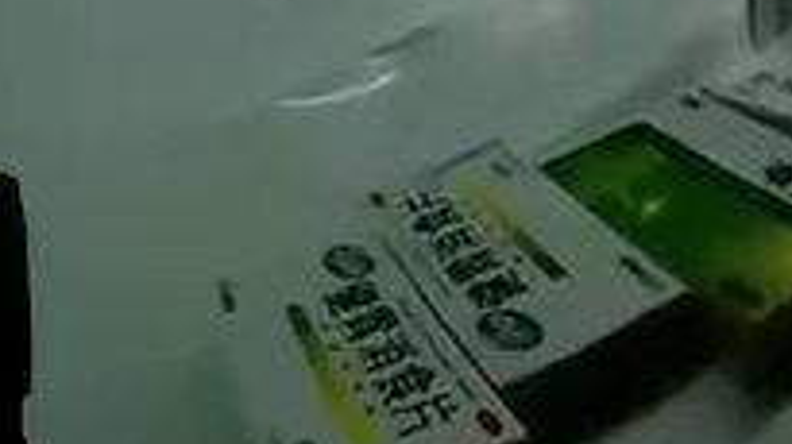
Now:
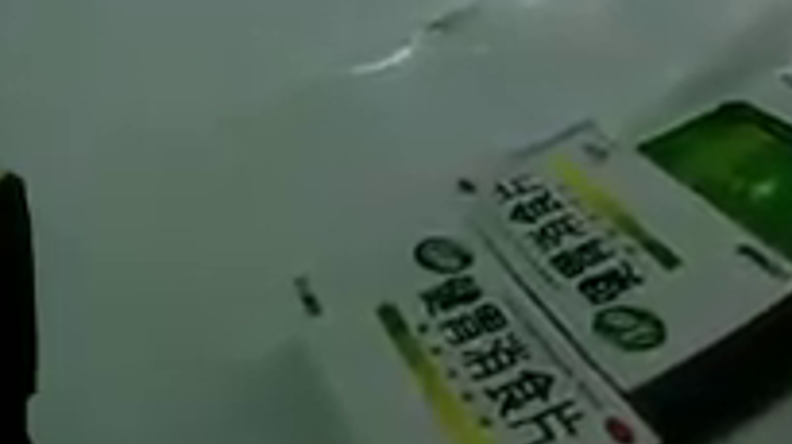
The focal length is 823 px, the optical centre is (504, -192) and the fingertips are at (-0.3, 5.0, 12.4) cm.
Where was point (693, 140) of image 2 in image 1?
[592, 160]
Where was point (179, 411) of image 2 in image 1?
[111, 399]
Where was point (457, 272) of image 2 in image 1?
[360, 277]
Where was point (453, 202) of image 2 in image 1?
[363, 214]
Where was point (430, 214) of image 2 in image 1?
[341, 224]
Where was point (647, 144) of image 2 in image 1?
[549, 163]
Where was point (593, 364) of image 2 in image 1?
[472, 362]
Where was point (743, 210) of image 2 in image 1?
[631, 226]
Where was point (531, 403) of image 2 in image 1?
[412, 394]
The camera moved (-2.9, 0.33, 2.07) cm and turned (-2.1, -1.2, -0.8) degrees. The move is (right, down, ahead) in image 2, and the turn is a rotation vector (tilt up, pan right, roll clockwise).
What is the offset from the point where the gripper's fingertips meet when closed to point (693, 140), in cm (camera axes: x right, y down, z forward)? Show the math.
In image 1: (592, 160)
Lens distortion: too large to triangulate
Depth ≈ 26.3 cm
Right of the camera ≈ 6.5 cm
Down from the camera ≈ 11.5 cm
From the fingertips = (right, down, depth) − fingertips = (6.5, 11.5, 26.3) − (-0.3, 5.0, 12.4) = (6.8, 6.5, 13.9) cm
If I closed now, would that point be between the fingertips? no
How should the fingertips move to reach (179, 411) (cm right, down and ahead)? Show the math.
In image 1: (111, 399)
Lens distortion: too large to triangulate
Depth ≈ 18.7 cm
Right of the camera ≈ -10.0 cm
Down from the camera ≈ 18.5 cm
From the fingertips = (right, down, depth) − fingertips = (-10.0, 18.5, 18.7) − (-0.3, 5.0, 12.4) = (-9.7, 13.5, 6.3) cm
If I closed now, would that point be between the fingertips? no
